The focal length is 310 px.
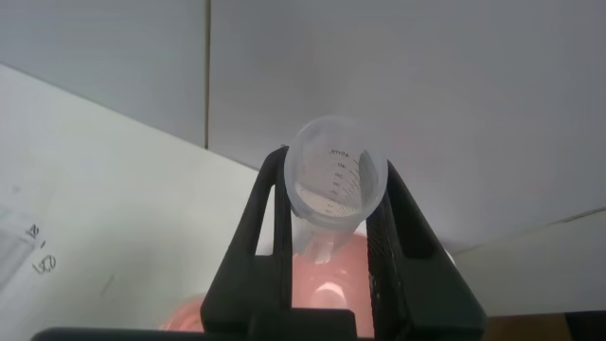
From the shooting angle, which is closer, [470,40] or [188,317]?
[470,40]

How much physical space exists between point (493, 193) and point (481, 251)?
166 millimetres

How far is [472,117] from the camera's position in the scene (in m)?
0.246

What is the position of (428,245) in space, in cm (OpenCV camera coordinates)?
(3.5, 2.0, 8.3)

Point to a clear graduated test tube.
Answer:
(337, 180)

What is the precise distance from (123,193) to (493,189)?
41.0 centimetres

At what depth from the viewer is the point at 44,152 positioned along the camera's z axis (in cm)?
35.7

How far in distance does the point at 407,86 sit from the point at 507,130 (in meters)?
0.091

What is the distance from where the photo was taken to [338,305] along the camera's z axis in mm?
349

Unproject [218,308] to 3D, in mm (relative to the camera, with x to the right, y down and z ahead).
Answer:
(-19, 30, 69)

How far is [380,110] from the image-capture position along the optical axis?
267 millimetres

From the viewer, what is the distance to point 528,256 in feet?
1.381

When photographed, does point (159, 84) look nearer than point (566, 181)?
No

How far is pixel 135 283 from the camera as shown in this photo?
32.1 cm

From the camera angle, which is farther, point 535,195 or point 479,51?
point 535,195

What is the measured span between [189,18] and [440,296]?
260 mm

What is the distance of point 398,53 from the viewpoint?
21.8 cm

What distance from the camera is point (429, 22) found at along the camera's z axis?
19.4 cm
